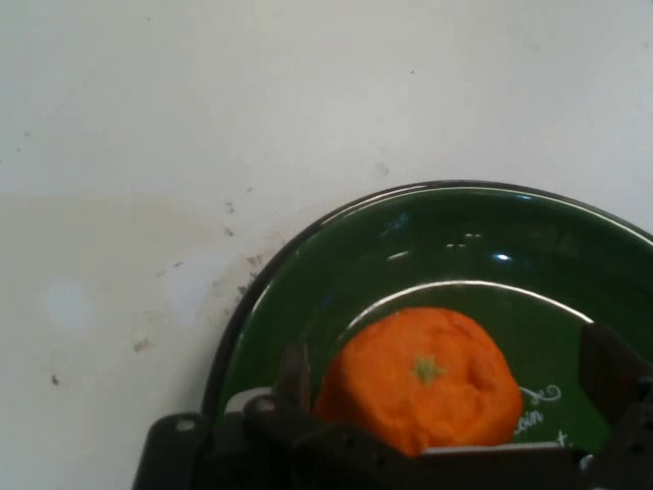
Find the distance between the green plate @ (306, 295) and the orange fruit @ (423, 377). Report lengths in m. A rough figure will do.
0.06 m
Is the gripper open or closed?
The gripper is open, with its fingers spread apart.
Work out how far point (38, 459) is from the camera's viewpoint. Report lengths in m. A rough figure will do.
0.20 m
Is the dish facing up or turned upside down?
Facing up
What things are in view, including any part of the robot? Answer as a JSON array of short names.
["orange fruit", "green plate", "white tabletop", "black gripper"]
